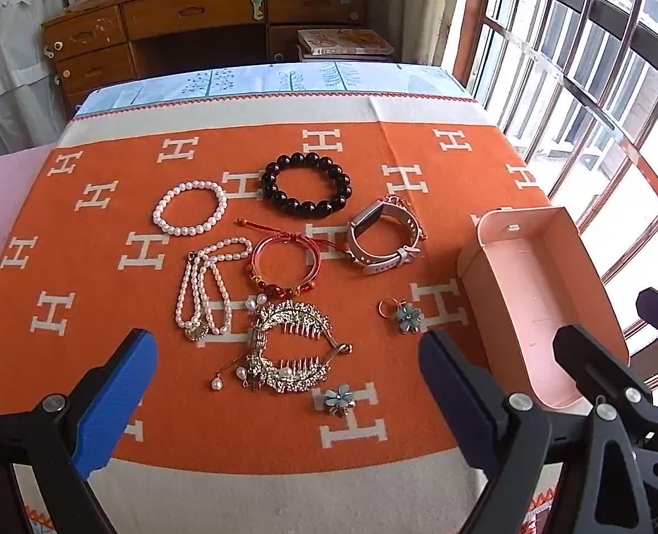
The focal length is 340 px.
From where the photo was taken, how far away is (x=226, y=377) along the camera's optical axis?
0.772 feet

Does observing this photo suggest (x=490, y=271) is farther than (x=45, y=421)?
Yes

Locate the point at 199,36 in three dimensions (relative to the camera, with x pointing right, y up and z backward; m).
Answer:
(-0.445, 0.814, -0.950)

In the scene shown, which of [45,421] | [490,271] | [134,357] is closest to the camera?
[45,421]

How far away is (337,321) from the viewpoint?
0.875 ft

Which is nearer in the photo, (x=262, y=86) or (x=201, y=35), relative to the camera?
(x=262, y=86)

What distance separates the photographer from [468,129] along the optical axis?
425 millimetres

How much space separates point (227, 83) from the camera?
458 millimetres

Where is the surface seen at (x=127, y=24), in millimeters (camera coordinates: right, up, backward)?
(-657, 802, -783)

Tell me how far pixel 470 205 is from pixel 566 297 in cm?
14.5

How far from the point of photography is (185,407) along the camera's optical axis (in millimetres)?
218

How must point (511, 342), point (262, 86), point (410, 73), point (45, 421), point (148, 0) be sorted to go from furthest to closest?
point (148, 0) → point (410, 73) → point (262, 86) → point (511, 342) → point (45, 421)

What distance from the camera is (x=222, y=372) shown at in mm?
237

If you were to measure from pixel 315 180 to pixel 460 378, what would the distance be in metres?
0.29

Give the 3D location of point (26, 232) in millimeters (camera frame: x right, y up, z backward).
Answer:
(-346, 29, -280)

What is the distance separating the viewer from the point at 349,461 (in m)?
0.21

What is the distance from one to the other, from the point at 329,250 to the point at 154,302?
6.21 inches

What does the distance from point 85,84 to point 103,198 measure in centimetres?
107.1

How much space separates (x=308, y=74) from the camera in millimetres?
485

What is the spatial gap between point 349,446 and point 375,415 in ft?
0.10

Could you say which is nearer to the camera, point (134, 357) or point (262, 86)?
point (134, 357)

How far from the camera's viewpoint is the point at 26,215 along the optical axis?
0.29 meters

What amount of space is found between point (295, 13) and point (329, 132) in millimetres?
823
